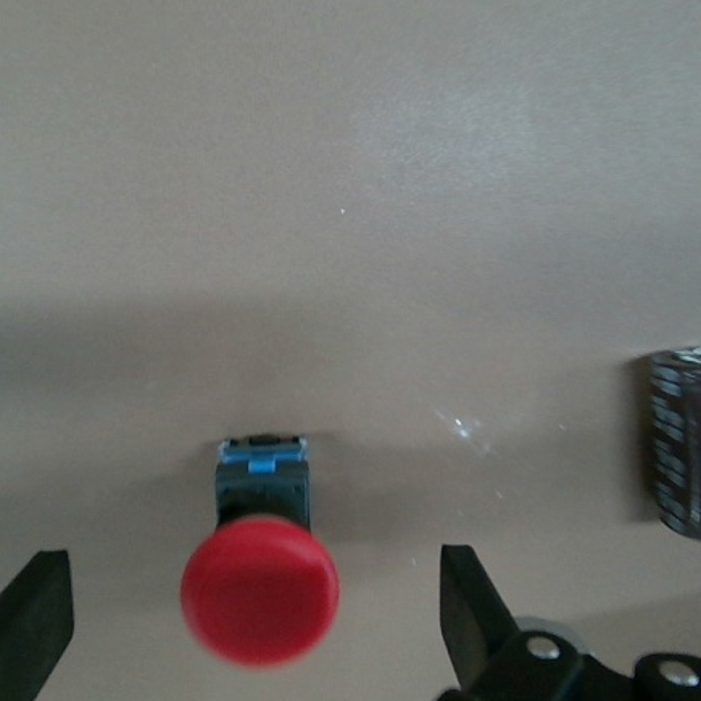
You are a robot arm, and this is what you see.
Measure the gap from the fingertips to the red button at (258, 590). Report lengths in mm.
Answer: 15
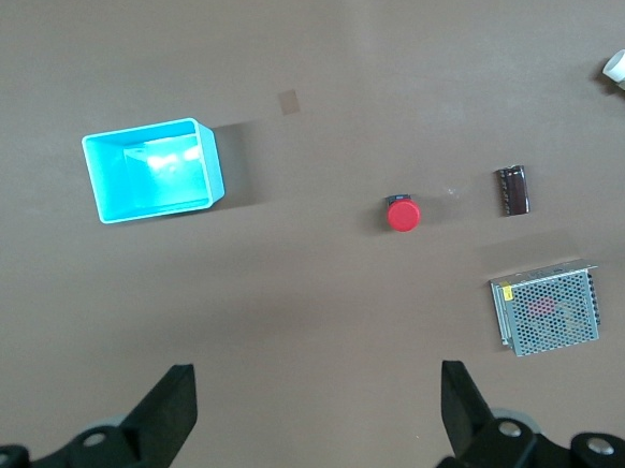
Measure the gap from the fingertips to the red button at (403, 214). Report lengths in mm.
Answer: 341
